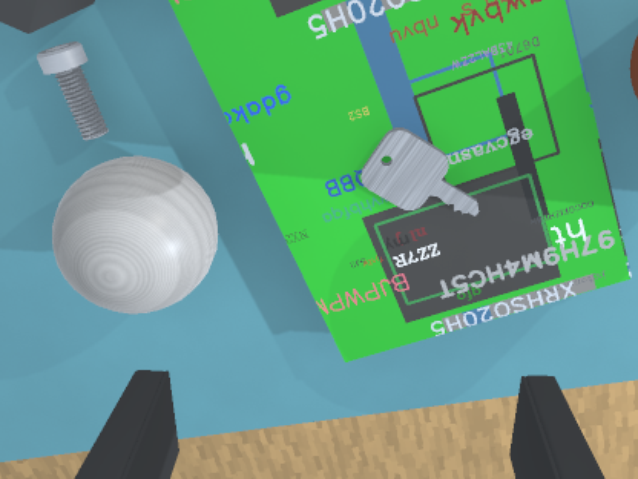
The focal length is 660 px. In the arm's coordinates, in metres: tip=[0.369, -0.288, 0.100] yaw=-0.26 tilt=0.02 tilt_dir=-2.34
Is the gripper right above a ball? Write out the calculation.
Ball: pixel (135, 234)
Where the gripper would land: (356, 171)
Error right in the picture ≈ -0.070 m
Error up in the picture ≈ -0.008 m
Picture right, in the arm's axes = (cos(yaw), sin(yaw)) = (cos(-0.26), sin(-0.26)) = (0.966, -0.257)
Picture up, in the arm's axes = (-sin(yaw), cos(yaw)) = (0.257, 0.966)
Move = error right × picture right + error up × picture up = -0.070 × (0.966, -0.257) + (-0.008) × (0.257, 0.966) = (-0.070, 0.010) m
Goal = tip + move = (0.369, -0.288) + (-0.070, 0.010) = (0.299, -0.278) m
Length of the move = √((-0.070)² + 0.010²) = 0.071 m
Lined up (within 0.02 m)? 0.071 ≥ 0.02, so no
